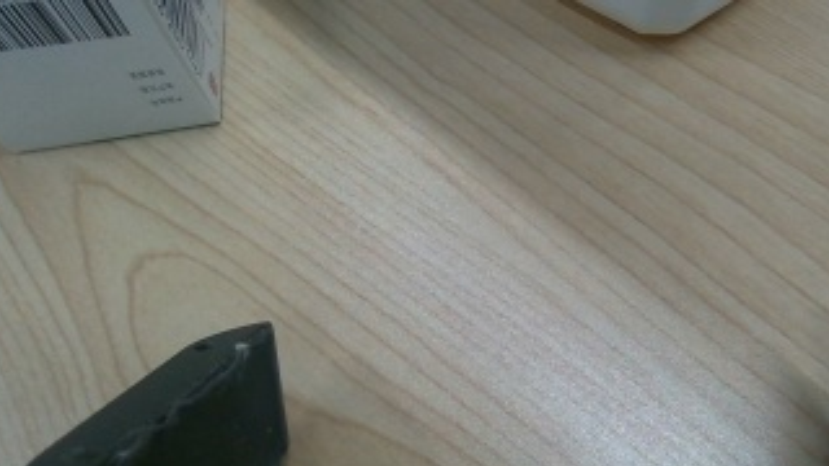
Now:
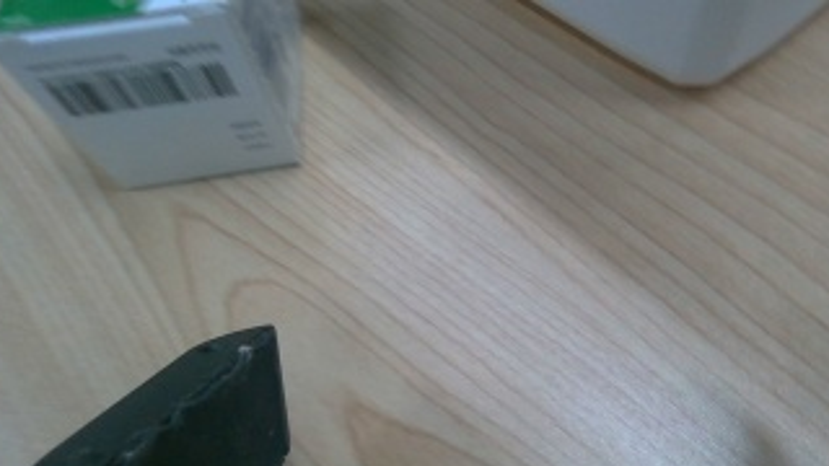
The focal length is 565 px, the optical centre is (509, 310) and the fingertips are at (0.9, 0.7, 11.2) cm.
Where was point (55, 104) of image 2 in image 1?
out of view
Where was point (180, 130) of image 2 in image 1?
[69, 80]
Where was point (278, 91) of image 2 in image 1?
[188, 38]
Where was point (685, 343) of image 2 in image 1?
[650, 315]
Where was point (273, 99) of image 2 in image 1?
[178, 44]
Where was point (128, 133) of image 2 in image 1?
[4, 82]
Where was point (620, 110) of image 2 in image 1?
[579, 62]
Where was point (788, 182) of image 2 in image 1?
[763, 138]
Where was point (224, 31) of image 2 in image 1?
out of view
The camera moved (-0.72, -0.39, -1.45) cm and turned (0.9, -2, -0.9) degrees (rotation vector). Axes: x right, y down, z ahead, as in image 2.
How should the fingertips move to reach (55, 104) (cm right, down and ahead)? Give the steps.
Match in image 1: out of view, so can't triangulate
Depth ≈ 11.9 cm
Right of the camera ≈ -9.7 cm
Down from the camera ≈ -4.4 cm
From the fingertips = (right, down, depth) − fingertips = (-9.7, -4.4, 11.9) − (0.9, 0.7, 11.2) = (-10.6, -5.1, 0.7) cm
If I closed now, would that point be between the fingertips? no
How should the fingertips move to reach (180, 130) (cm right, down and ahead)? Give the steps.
Match in image 1: (69, 80)
Lens distortion: small
Corrected for the turn = (69, 80) rotated by (-0.9, 2, 0.9) degrees = (106, 90)
Shift in x = 106 − 180 = -74 px
Pixels from centre = 106 − 509 = -403 px
Depth = (focal length × move right − pixels from centre × move ahead) ÷ shift = (565 × (-0.72) − (-403) × (-1.45)) ÷ (-74) = (-406.8 − 584.35) ÷ (-74) = -991.15 ÷ (-74) = 13.4 cm
Right of the camera = (x − centre x) × depth ÷ focal length = (180 − 509) × 13.4 ÷ 565 = -7.8 cm
Down from the camera = (y − centre y) × depth ÷ focal length = (130 − 310) × 13.4 ÷ 565 = -4.3 cm
From the fingertips = (right, down, depth) − fingertips = (-7.8, -4.3, 13.4) − (0.9, 0.7, 11.2) = (-8.7, -5.0, 2.2) cm
If I closed now, would that point be between the fingertips? no
